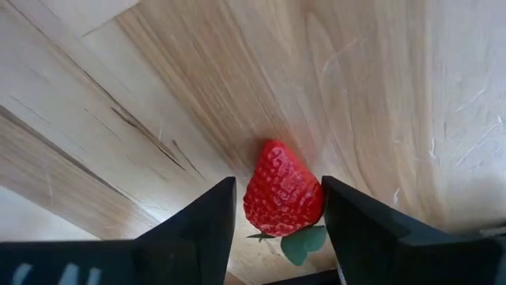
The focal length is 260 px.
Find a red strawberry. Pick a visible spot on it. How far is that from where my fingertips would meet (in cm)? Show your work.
Where the fingertips would meet: at (282, 186), depth ~ 10.9 cm
Red strawberry: at (283, 198), depth ~ 9.2 cm
Ahead = object depth - fingertip depth = 9.2 - 10.9 = -1.7 cm
Right of the fingertips ~ -0.1 cm
Down from the fingertips ~ 0.1 cm
Straight-line distance = sqrt(ahead**2 + right**2 + down**2) = sqrt((-1.7)**2 + (-0.1)**2 + 0.1**2) = 1.7 cm
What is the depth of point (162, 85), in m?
0.086
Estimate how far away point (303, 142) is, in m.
0.105
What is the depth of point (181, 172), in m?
0.115
